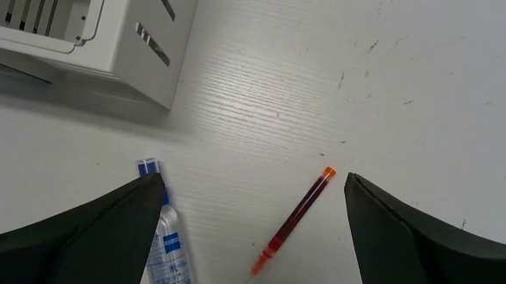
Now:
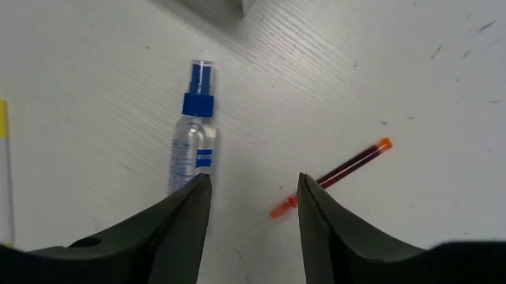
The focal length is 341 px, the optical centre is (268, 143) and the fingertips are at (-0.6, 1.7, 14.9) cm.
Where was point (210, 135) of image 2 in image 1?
[174, 220]
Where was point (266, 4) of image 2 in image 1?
[185, 94]
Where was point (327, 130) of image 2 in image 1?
[274, 178]
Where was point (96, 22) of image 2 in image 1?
[48, 158]
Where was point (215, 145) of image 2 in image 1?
[181, 227]
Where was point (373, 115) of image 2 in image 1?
[309, 151]
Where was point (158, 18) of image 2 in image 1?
[101, 137]
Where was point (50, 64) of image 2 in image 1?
[17, 207]
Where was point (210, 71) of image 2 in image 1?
[155, 165]
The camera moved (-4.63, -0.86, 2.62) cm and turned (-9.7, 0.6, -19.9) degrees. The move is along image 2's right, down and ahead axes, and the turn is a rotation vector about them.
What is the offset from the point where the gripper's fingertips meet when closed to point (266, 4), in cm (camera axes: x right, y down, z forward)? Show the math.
Same point in image 1: (185, 94)
Lens distortion: small
Without the rotation = (185, 94) rotated by (9.7, -0.6, 19.9) degrees = (210, 6)
Disparity in x = 210 - 266 = -56 px
Pixels from centre = 210 - 268 = -58 px
Depth = (focal length × move right - pixels from centre × move ahead) / disparity = (341 × (-4.63) - (-58) × 2.62) / (-56) = (-1578.83 - (-151.96)) / (-56) = -1426.87 / (-56) = 25.5 cm
Right of the camera = (x - centre x) × depth / focal length = (266 - 268) × 25.5 / 341 = -0.1 cm
Down from the camera = (y - centre y) × depth / focal length = (4 - 143) × 25.5 / 341 = -10.4 cm
From the fingertips = (right, down, depth) - fingertips = (-0.1, -10.4, 25.5) - (-0.6, 1.7, 14.9) = (0.5, -12.1, 10.6) cm
Between the fingers? no
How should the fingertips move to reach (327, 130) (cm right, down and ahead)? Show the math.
Same point in image 1: (274, 178)
Lens distortion: small
Without the rotation = (274, 178) rotated by (9.7, -0.6, 19.9) degrees = (268, 121)
Disparity in x = 268 - 327 = -59 px
Pixels from centre = 268 - 268 = 0 px
Depth = (focal length × move right - pixels from centre × move ahead) / disparity = (341 × (-4.63) - 0 × 2.62) / (-59) = (-1578.83 - 0) / (-59) = -1578.83 / (-59) = 26.8 cm
Right of the camera = (x - centre x) × depth / focal length = (327 - 268) × 26.8 / 341 = 4.6 cm
Down from the camera = (y - centre y) × depth / focal length = (130 - 143) × 26.8 / 341 = -1.0 cm
From the fingertips = (right, down, depth) - fingertips = (4.6, -1.0, 26.8) - (-0.6, 1.7, 14.9) = (5.2, -2.7, 11.9) cm
Between the fingers? no
